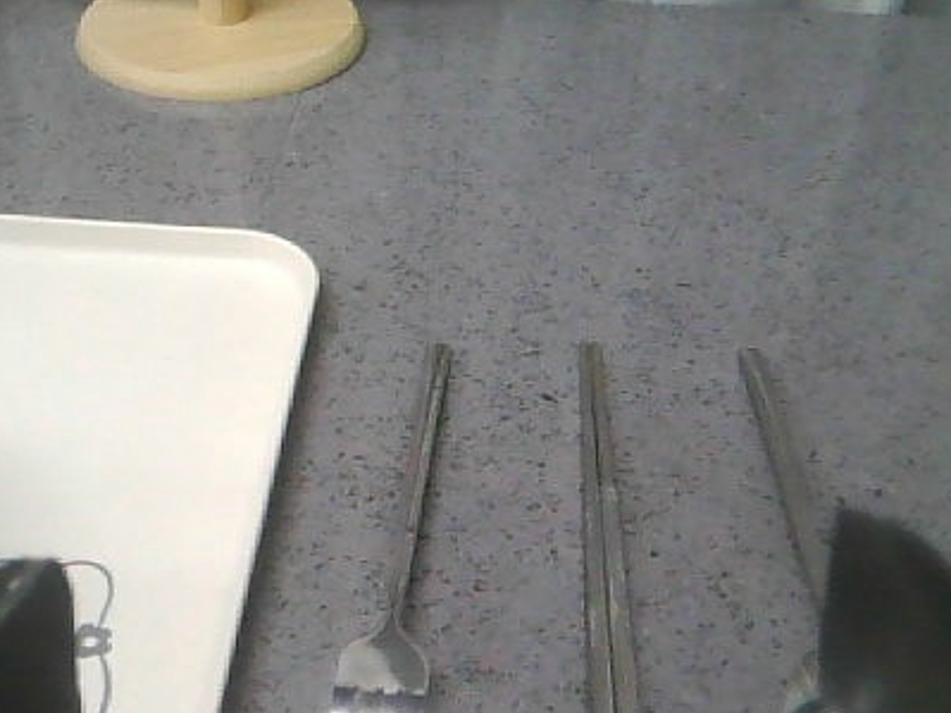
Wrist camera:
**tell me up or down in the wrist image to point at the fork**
Down.

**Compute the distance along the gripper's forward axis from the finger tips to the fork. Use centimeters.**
~16.2cm.

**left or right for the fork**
Left.

